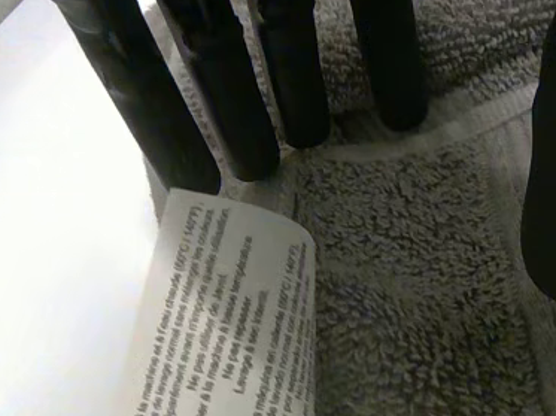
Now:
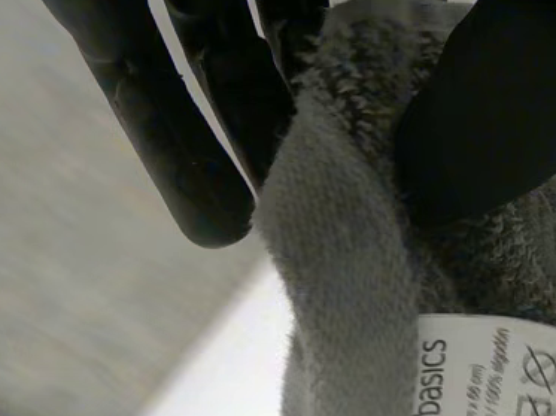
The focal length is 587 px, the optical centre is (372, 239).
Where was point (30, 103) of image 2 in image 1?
out of view
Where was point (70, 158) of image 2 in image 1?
out of view
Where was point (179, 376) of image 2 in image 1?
out of view
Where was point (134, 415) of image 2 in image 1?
out of view
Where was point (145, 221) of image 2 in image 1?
out of view
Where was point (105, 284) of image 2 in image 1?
out of view
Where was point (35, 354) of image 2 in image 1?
out of view
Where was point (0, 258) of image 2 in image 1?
out of view
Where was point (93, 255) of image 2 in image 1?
out of view
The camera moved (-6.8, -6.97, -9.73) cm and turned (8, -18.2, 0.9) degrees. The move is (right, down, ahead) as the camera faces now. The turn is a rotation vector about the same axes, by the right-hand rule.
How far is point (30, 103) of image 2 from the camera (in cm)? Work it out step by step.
Same point in image 1: out of view, so can't triangulate
Estimated depth: about 54.0 cm
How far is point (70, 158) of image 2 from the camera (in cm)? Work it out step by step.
Same point in image 1: out of view, so can't triangulate
Estimated depth: about 56.6 cm
